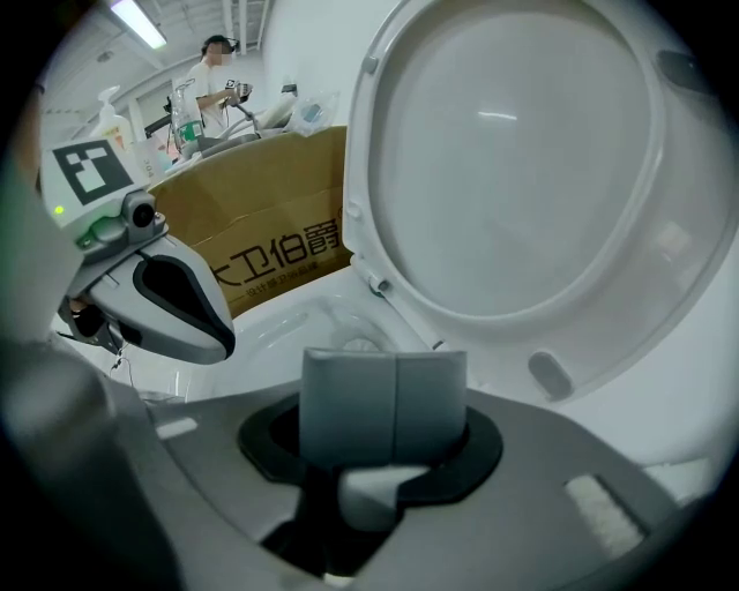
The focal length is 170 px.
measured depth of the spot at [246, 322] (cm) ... 27.9
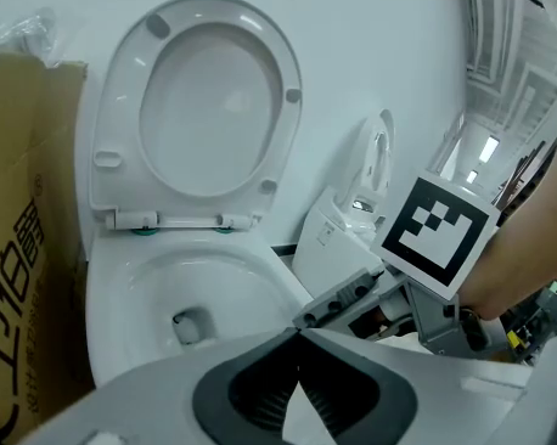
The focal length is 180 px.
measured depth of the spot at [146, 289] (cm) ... 29.9
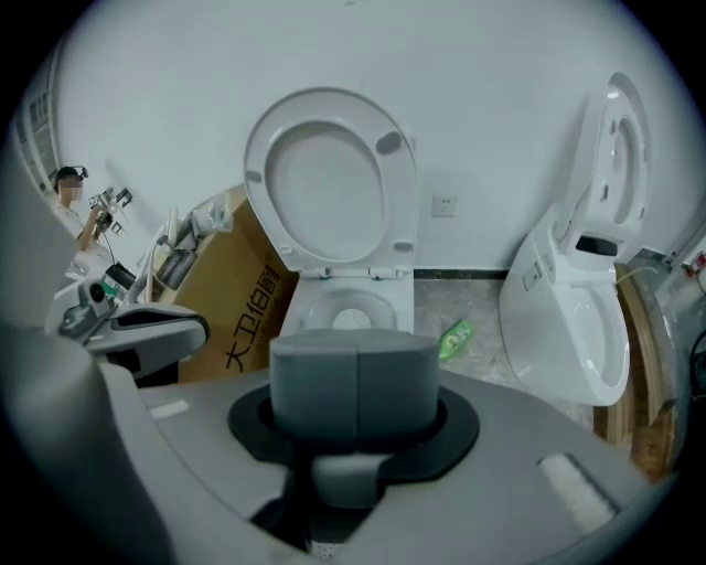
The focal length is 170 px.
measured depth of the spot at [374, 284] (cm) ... 46.7
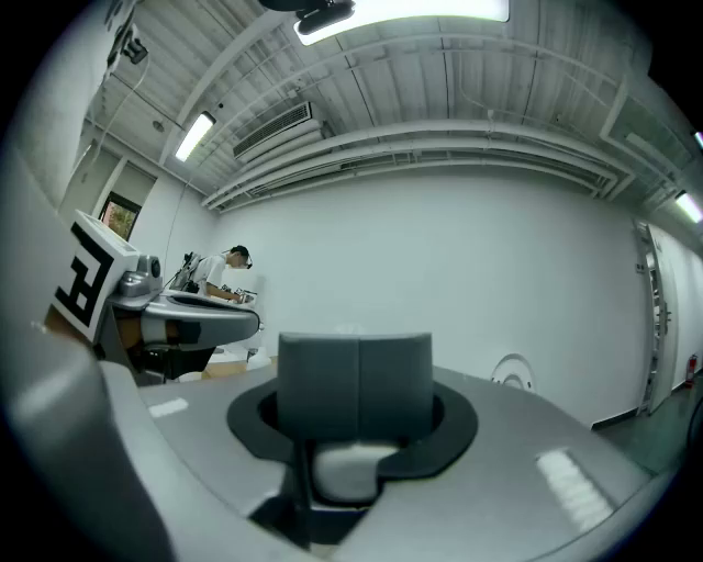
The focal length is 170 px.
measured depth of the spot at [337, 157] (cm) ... 137.3
